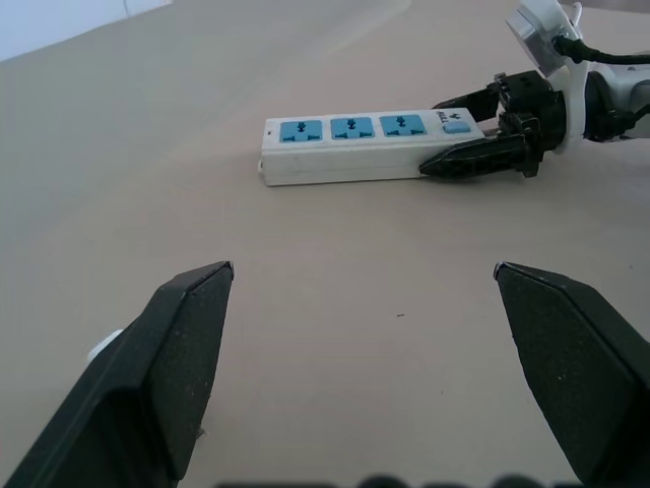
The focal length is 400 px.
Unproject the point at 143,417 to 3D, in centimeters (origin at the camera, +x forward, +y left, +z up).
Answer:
(6.0, 2.7, -2.6)

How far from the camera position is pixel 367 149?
318 mm

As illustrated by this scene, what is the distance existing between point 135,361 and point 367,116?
31.9cm

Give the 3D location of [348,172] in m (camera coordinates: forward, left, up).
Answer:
(0.331, -0.019, 0.062)

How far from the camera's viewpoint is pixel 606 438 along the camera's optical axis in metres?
0.06

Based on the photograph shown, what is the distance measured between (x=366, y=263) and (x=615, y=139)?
0.22m

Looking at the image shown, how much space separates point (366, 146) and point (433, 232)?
87 millimetres

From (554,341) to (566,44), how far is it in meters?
0.27

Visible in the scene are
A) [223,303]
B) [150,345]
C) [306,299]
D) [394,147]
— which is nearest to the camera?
[150,345]

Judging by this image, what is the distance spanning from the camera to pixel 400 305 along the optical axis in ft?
0.81

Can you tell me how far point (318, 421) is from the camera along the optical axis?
0.650ft

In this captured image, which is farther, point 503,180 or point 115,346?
point 503,180

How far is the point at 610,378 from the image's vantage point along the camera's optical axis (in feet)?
0.20

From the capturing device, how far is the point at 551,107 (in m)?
0.29

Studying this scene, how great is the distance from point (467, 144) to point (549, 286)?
0.830ft

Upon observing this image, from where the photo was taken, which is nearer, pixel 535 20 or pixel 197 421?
pixel 197 421

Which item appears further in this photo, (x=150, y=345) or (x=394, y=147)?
(x=394, y=147)

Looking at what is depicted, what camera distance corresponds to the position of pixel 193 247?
0.29m

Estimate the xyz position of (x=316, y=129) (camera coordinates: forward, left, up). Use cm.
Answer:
(33.5, 0.8, 9.8)

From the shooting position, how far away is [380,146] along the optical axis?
31.7 cm

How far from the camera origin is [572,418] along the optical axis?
72 millimetres

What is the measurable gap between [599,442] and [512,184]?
0.29m

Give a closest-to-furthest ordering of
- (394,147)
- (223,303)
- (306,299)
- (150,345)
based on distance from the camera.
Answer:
1. (150,345)
2. (223,303)
3. (306,299)
4. (394,147)
